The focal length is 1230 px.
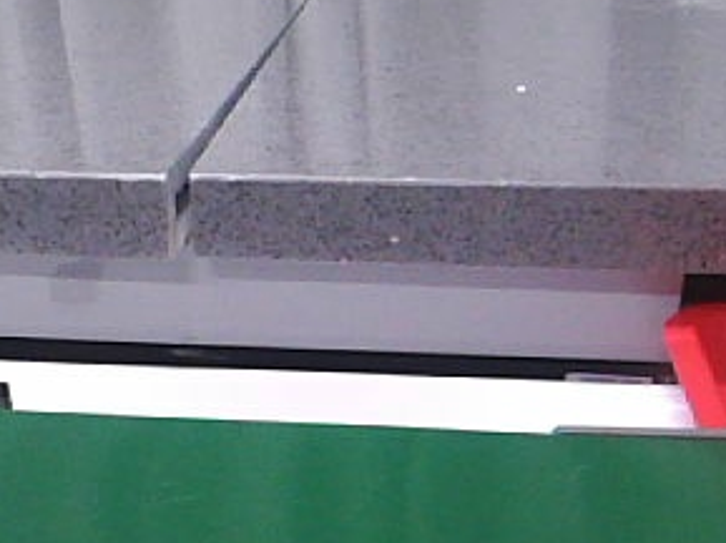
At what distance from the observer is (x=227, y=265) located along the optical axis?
1.833 feet

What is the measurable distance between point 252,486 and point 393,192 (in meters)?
0.207

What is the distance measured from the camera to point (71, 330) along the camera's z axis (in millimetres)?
583

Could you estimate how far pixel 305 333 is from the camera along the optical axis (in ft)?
1.888

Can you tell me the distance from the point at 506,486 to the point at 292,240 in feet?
0.705

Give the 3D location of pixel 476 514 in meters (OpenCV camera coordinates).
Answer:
(0.031, 0.067, 0.338)

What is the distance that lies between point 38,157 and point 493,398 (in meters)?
0.232

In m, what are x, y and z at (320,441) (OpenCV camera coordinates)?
(-0.013, 0.052, 0.374)

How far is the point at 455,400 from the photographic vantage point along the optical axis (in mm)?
551

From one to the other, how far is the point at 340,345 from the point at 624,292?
0.426 feet

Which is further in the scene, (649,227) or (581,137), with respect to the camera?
(581,137)

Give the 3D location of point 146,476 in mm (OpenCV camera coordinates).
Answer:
(-63, 59, 353)

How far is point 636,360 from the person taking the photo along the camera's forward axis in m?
0.569

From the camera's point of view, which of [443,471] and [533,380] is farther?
[533,380]

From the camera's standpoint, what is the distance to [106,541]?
0.324 m

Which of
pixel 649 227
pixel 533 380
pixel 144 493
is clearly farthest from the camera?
pixel 533 380

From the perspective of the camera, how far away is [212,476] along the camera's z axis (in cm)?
35.4

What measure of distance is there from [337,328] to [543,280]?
9.6cm

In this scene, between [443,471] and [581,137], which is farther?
[581,137]

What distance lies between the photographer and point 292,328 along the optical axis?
22.61 inches

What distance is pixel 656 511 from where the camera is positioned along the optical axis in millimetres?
341

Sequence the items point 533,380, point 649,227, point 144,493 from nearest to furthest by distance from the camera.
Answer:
1. point 144,493
2. point 649,227
3. point 533,380

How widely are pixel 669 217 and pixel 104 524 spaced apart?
289mm
